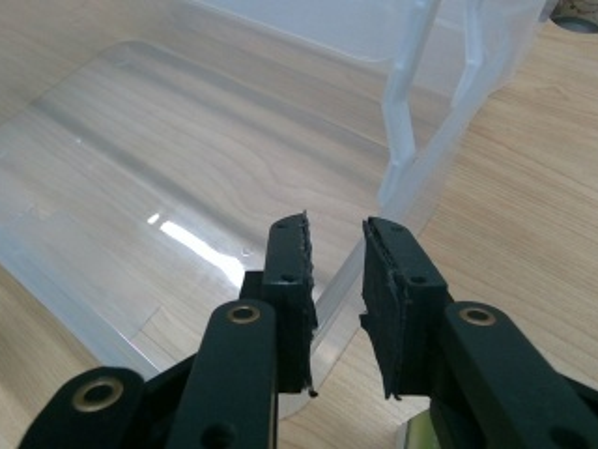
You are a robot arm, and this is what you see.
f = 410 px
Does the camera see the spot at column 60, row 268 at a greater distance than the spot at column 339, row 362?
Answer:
yes
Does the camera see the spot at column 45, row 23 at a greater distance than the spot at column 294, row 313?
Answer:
yes
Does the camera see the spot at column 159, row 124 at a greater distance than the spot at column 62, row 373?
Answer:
yes
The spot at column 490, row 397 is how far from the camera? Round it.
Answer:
roughly 5 centimetres
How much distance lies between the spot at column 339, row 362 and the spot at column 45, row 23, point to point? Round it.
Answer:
roughly 41 centimetres
